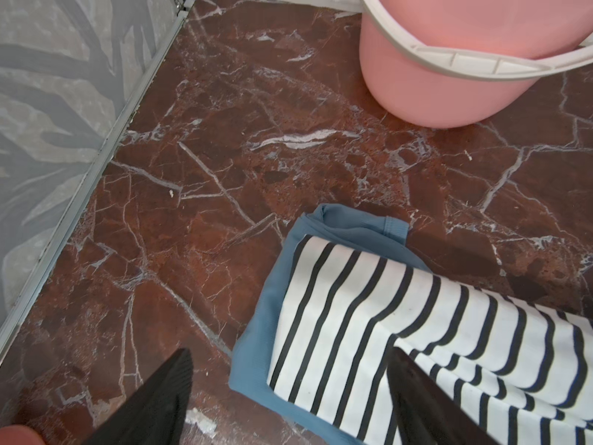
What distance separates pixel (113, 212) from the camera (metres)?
~0.285 m

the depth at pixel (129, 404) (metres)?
~0.068 m

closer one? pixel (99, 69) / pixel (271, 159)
pixel (271, 159)

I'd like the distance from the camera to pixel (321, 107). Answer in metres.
~0.297 m

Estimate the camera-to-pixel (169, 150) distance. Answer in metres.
~0.301 m

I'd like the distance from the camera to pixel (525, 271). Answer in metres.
~0.235 m

